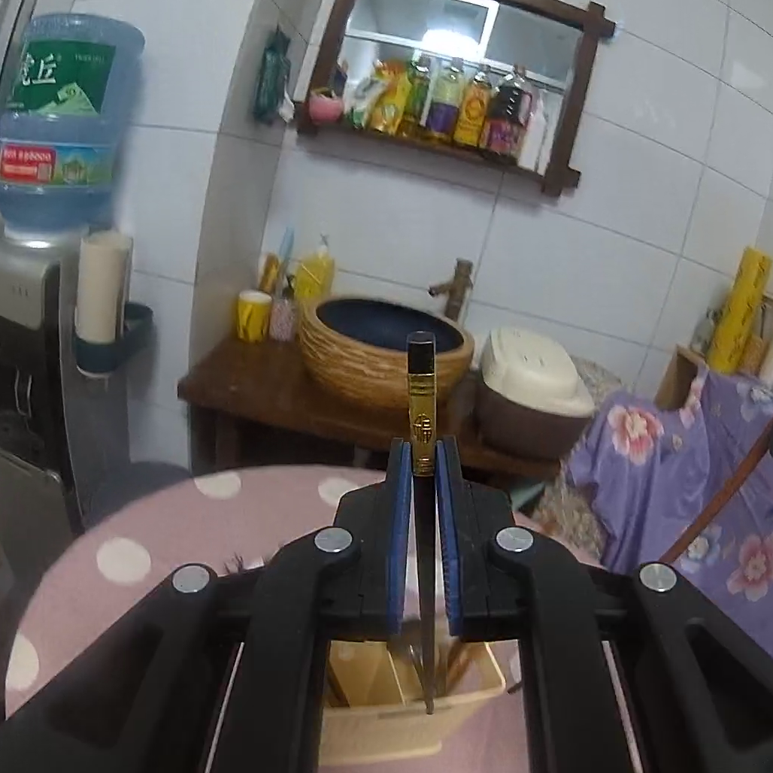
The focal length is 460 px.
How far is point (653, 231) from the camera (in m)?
1.200
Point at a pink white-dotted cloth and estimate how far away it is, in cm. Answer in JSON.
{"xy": [228, 519], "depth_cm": 53.2}
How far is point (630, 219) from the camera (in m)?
1.190
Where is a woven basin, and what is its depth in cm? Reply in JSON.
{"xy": [370, 328], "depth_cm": 111.1}
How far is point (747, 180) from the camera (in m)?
1.140
